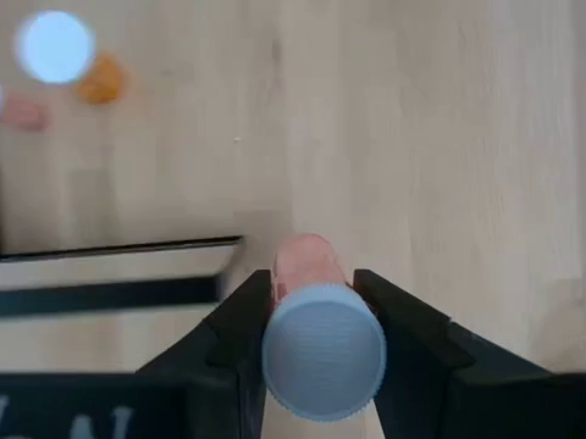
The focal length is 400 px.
Say the depth of the point at (322, 39). Roughly is fine. Reply in plain English. -> The camera is 31cm from the point at (322, 39).
Estimate the camera's range to the point at (438, 173). Roughly is fine. Reply in plain English. -> Roughly 32cm.
How far from the camera would you say the point at (208, 74) is? Roughly is fine. Reply in plain English. -> The depth is 31cm.
I'm checking: the point at (549, 196) further than 70cm from the camera? Yes or no? -> no
